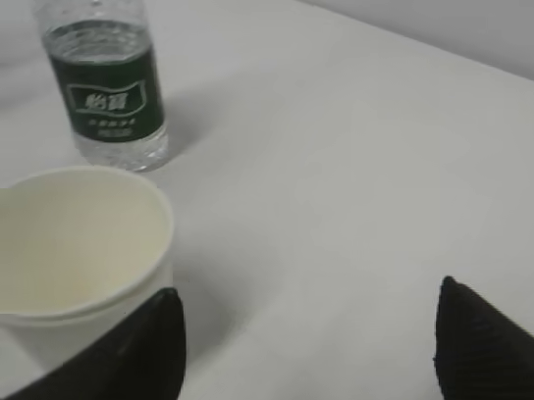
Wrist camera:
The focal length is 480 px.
Aiming the tool tip at the bottle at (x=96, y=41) without moving forward requires 12.0 cm to the left and 5.0 cm up.
The bottle lies ahead of the gripper tips, along the gripper axis, by 20.2 cm.
Depth-wise, along the approach, the cup lies in front of the fingers by 10.8 cm.
The cup lies to the gripper's left.
